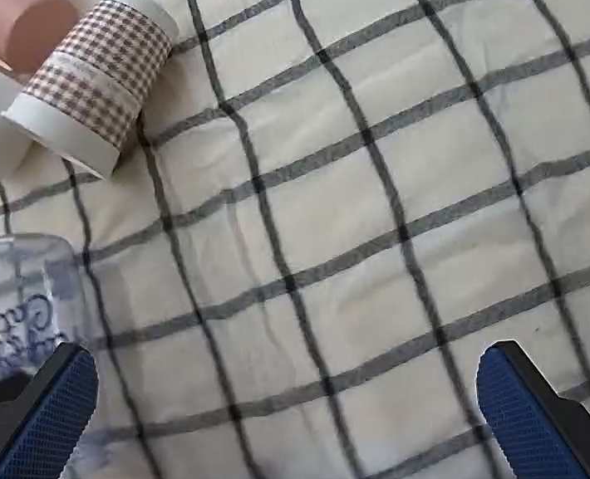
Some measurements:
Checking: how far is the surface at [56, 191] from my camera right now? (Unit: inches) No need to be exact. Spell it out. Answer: eleven inches
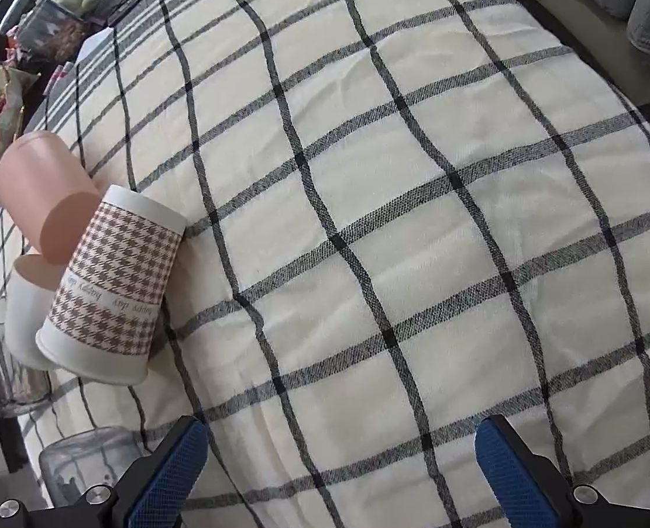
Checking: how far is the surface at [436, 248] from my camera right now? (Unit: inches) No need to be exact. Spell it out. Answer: six inches
